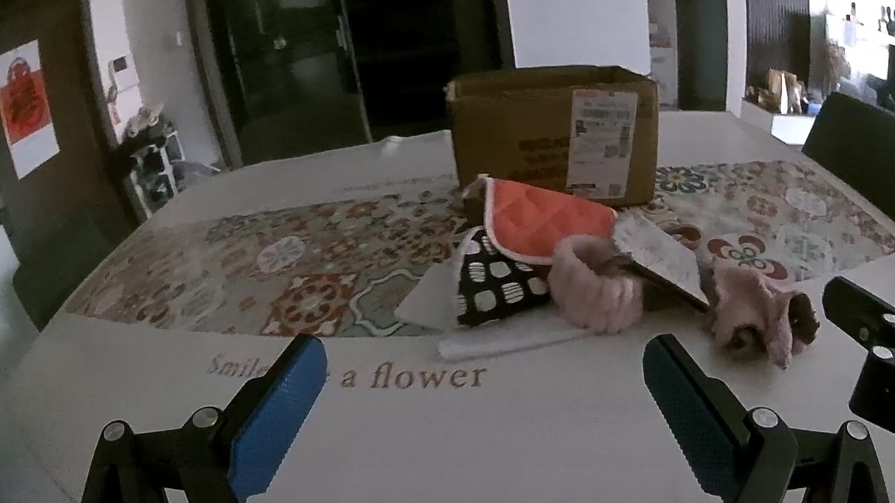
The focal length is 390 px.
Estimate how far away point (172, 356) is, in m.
0.306
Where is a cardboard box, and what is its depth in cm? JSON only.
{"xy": [514, 126], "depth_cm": 39.4}
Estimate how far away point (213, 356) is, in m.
0.307
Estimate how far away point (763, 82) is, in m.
2.127
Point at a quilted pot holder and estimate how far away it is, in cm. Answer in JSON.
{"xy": [497, 287], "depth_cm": 31.0}
